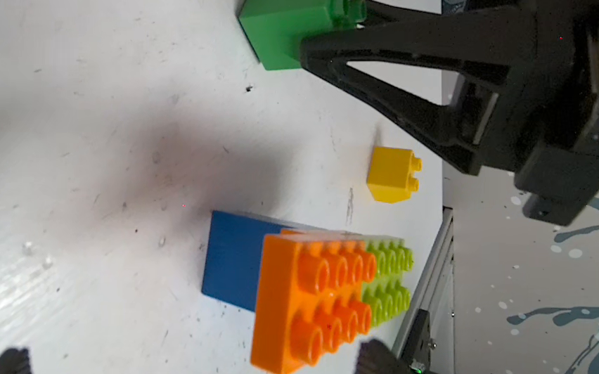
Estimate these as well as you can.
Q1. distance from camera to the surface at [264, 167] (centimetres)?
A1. 23.3 centimetres

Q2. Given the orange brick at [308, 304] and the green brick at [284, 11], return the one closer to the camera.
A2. the orange brick

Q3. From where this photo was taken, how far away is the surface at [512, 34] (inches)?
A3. 6.5 inches

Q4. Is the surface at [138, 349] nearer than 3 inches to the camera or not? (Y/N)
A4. N

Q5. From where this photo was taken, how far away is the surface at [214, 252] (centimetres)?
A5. 19.7 centimetres

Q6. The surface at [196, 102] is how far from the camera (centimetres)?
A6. 17.6 centimetres

